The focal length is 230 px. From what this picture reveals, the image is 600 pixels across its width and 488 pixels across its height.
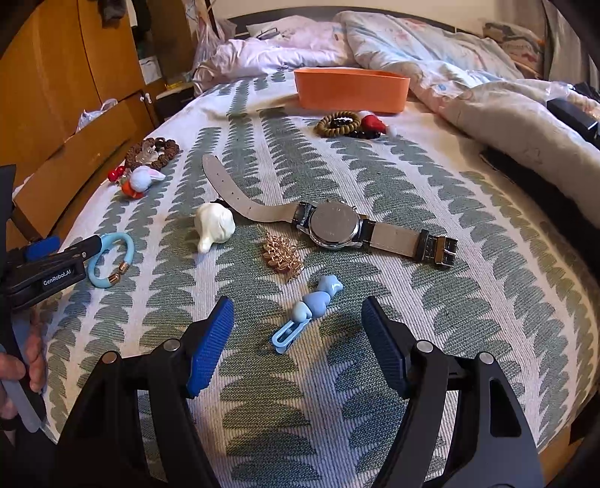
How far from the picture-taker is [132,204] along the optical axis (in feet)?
0.828

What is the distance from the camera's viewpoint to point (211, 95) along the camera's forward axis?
1.973 ft

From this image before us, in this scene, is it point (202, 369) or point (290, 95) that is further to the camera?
point (290, 95)

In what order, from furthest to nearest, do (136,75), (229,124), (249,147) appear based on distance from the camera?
(136,75) → (229,124) → (249,147)

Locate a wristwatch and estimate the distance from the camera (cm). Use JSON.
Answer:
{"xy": [334, 225], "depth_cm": 15.9}

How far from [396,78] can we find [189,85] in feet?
4.879

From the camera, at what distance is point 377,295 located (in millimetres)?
132

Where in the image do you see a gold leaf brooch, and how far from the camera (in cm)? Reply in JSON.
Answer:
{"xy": [281, 257], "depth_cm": 15.8}

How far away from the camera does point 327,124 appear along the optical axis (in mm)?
273

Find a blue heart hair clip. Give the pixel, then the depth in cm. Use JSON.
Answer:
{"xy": [306, 314], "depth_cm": 12.2}

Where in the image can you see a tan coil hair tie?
(338, 124)

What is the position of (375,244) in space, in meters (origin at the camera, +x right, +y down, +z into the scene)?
(0.053, 0.002, 0.149)

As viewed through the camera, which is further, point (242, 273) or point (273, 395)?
point (242, 273)

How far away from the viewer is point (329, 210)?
0.165m

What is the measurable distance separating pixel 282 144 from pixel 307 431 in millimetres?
277

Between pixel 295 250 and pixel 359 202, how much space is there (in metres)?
0.065

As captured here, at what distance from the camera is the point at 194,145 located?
1.138 feet

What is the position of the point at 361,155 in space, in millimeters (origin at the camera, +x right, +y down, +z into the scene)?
(66, -87, 218)

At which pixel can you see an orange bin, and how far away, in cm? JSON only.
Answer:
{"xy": [351, 90], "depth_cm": 29.8}

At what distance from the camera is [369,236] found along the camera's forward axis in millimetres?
152

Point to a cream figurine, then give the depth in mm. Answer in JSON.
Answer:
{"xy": [214, 223], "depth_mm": 163}

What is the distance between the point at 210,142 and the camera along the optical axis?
0.349 meters

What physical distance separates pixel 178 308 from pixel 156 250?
75 mm
